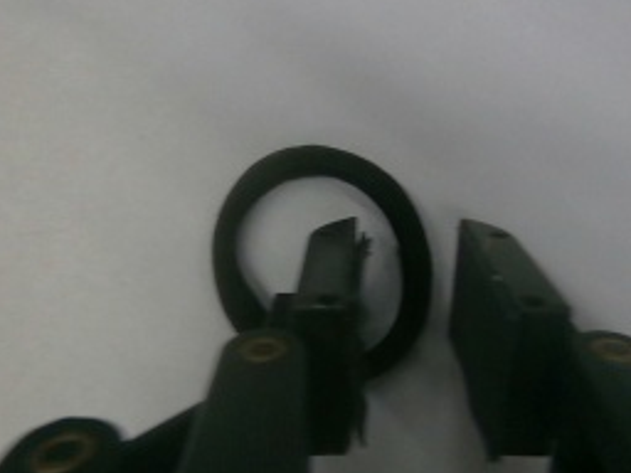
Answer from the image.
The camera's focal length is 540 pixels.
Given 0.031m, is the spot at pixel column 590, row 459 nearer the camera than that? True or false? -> False
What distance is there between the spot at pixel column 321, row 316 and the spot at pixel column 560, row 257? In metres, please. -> Approx. 0.069m
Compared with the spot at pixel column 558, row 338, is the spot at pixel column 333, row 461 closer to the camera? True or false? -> False
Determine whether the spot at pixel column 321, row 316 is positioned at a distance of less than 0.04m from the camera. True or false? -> False
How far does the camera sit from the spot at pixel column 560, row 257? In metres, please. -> Approx. 0.115m
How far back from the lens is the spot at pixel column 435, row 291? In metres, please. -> Approx. 0.114m
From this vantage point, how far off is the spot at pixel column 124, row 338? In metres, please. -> Approx. 0.115m
